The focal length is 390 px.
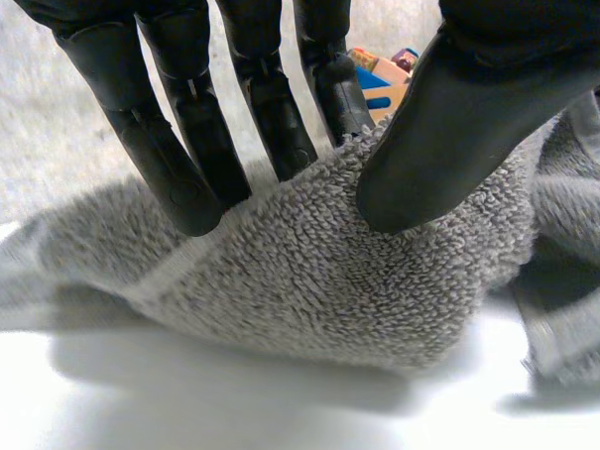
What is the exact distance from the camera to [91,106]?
2.072ft

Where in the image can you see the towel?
(315,284)

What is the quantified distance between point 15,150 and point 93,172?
0.113 m

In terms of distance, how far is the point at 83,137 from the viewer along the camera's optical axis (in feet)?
2.044

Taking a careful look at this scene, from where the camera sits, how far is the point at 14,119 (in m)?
0.543

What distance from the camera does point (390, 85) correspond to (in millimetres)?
1174

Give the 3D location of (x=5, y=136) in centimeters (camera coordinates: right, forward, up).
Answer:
(-40.3, 53.5, 12.1)

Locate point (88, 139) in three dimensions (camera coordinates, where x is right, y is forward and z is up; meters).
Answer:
(-0.340, 0.629, 0.138)

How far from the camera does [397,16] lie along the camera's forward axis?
171.5 cm

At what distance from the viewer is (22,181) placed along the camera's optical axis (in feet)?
1.817

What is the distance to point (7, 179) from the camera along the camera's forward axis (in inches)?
21.23

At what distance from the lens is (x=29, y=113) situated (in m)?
0.557

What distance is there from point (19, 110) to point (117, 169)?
0.533 feet

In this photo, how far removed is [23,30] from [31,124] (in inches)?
5.06
